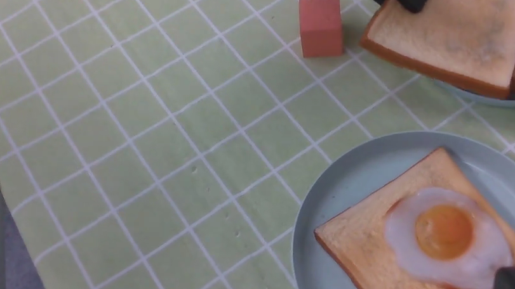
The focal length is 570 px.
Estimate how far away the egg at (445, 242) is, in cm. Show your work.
Real size ≈ 6.7 cm
Endpoints: (417, 279), (476, 203)
Size in pixels = √((476 - 417)² + (279 - 203)²) = 96 px
Depth = focal length · real size / size in pixels = 570 · 6.7 / 96 = 39.8 cm
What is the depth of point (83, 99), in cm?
49.7
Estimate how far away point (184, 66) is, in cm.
50.6
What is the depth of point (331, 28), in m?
0.469
